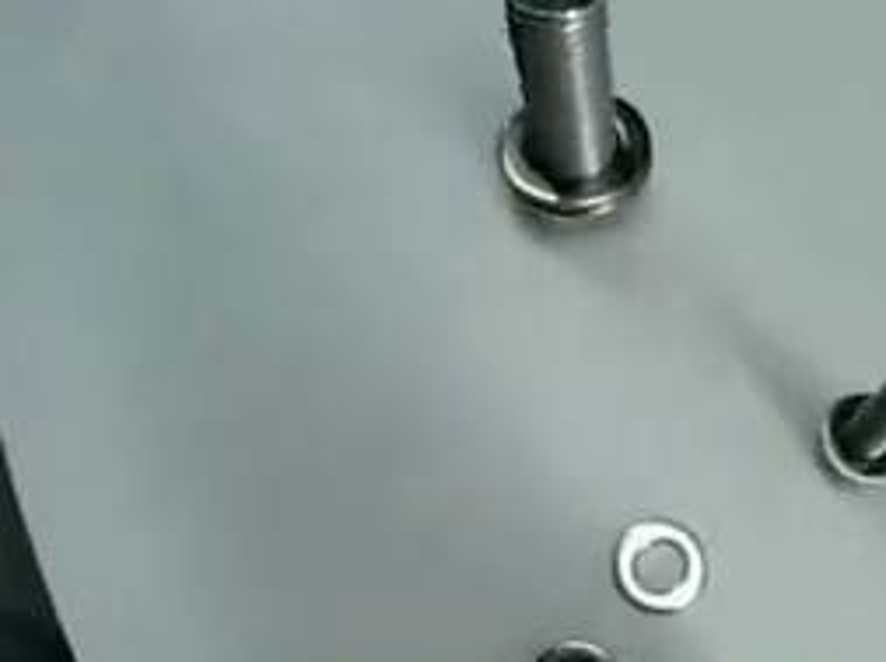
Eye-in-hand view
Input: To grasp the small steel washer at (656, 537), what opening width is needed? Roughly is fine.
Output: 2 centimeters
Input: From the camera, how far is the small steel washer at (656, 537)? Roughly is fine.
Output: 15 centimeters
